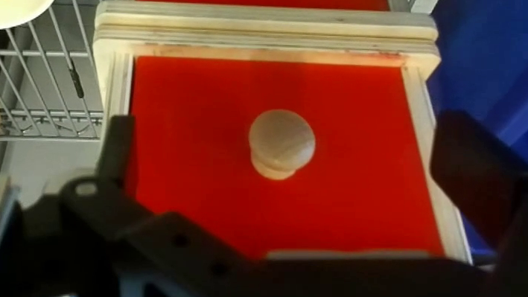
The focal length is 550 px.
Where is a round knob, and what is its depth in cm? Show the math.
Location: (280, 132)
Endpoints: (282, 109), (282, 179)
Size in pixels = 179 - 109 = 70 px
Real size ≈ 2.5 cm
Distance = focal length × real size / size in pixels = 550 × 2.5 / 70 = 19.6 cm
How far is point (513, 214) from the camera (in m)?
0.125
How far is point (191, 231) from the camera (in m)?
0.094
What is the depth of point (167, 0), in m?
0.242
